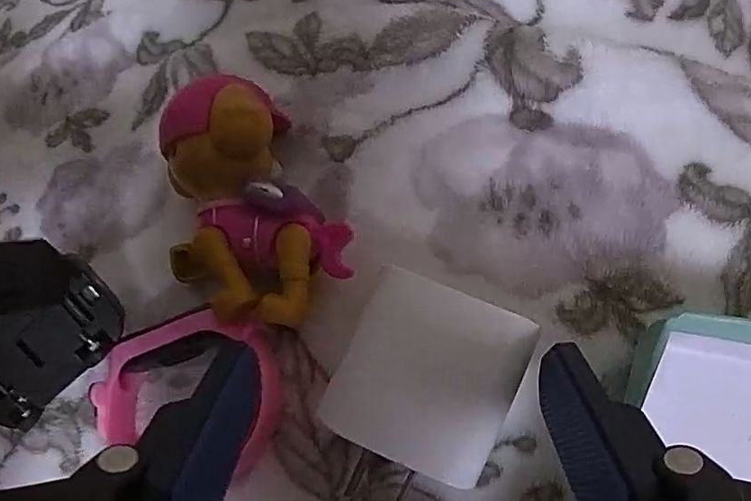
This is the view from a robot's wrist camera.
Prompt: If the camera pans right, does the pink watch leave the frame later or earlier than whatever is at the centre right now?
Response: Earlier

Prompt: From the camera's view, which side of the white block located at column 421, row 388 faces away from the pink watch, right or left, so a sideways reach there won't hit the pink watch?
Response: Right

